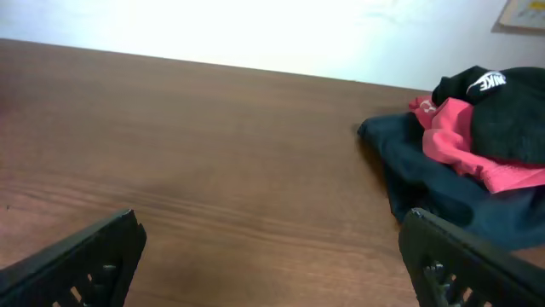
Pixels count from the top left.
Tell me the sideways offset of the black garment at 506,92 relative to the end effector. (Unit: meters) right 0.252
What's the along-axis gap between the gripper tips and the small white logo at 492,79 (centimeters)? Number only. 24.8
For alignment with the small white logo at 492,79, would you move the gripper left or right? right
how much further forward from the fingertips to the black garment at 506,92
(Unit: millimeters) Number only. 225
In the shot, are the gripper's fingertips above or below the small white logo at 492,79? below
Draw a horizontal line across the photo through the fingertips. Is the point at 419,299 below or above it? below
